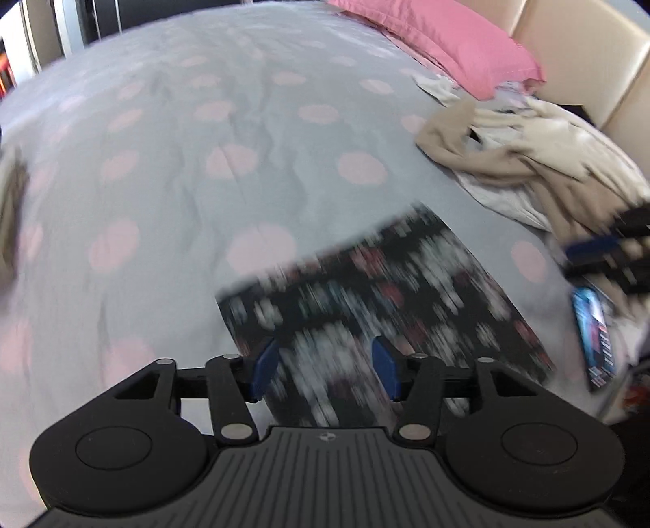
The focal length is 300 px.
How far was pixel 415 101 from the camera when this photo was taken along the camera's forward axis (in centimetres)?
53.1

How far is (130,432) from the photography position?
0.168ft

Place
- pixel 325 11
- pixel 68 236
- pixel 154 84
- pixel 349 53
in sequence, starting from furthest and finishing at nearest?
pixel 325 11 → pixel 349 53 → pixel 154 84 → pixel 68 236

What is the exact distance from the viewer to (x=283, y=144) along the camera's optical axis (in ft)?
1.300

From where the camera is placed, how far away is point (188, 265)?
28.4 cm

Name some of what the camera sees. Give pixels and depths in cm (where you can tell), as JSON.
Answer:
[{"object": "phone", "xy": [594, 332]}, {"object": "cream padded headboard", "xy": [585, 53]}, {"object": "pink pillow", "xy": [454, 44], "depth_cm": 62.1}, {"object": "grey bed cover", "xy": [252, 134], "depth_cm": 40.1}]

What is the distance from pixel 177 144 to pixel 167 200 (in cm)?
11.5

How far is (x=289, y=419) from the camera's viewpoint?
18.8 centimetres

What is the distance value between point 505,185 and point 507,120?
19.2cm

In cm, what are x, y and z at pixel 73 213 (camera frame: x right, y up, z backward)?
(-33.6, 7.4, -29.3)

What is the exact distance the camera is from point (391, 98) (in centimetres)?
51.9

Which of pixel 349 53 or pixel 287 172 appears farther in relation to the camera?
pixel 349 53

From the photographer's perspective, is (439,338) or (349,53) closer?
(439,338)

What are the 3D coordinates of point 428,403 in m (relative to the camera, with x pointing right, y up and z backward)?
(0.026, -0.035, -0.070)

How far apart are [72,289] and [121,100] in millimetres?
433

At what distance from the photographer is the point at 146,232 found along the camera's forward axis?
11.61 inches

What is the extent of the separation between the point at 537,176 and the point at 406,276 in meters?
0.301

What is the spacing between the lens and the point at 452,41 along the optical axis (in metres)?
0.622
